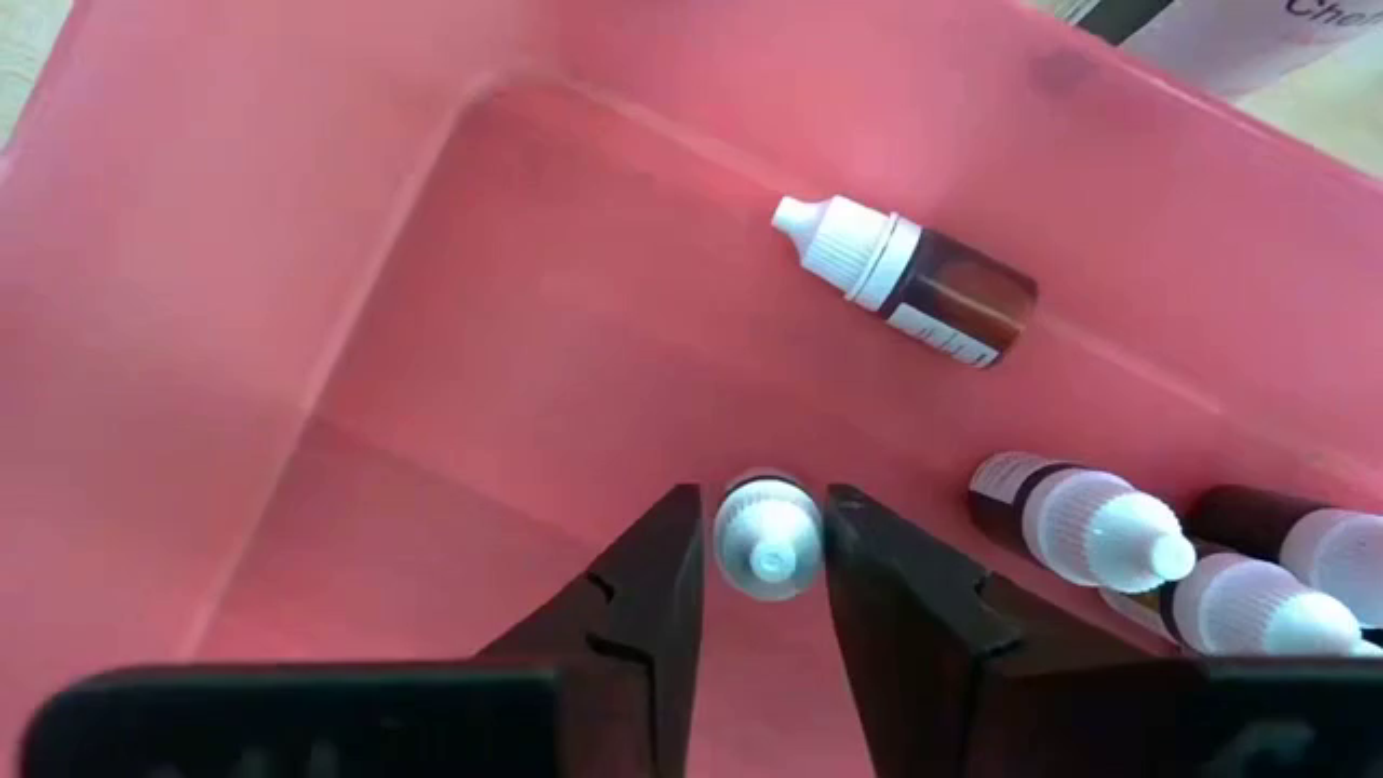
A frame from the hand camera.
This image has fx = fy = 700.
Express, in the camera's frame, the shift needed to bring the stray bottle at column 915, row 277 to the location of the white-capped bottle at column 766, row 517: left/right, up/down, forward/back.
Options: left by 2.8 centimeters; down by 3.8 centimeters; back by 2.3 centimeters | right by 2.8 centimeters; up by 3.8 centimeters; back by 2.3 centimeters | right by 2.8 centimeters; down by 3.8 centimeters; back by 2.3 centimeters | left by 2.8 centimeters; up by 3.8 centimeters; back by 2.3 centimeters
left by 2.8 centimeters; down by 3.8 centimeters; back by 2.3 centimeters
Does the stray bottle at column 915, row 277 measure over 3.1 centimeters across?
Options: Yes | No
No
